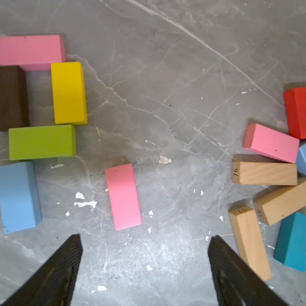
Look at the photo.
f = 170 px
Q1. Find the gripper-frame vertical offset from the pointing axis to the green block at <41, 141>. Give it in mm.
A1. up 16

Q2. How far forward of the tool tip is the loose pink block at <123, 195>, along the tool axis? Give it in mm. Just the number.
A2. 74

Q3. Tell me the distance from the viewpoint to the green block at <41, 141>. Give it in mm. Just the number.
A3. 171

Q4. How far must I translate sideways so my jaws align with the dark brown block at <7, 97>? Give it in mm.
A4. left 134

Q5. From the hand camera, give the yellow block at <69, 92>'s vertical offset from the gripper centerline. Give it in mm.
A5. up 56

Q6. Is the yellow block at <69, 92> beyond where the jaws end up after a 200mm advance along their pointing direction?
A6. No

Q7. In the robot's wrist image, does the tool tip move up or down to aim at the dark brown block at <7, 97>?
A7. up

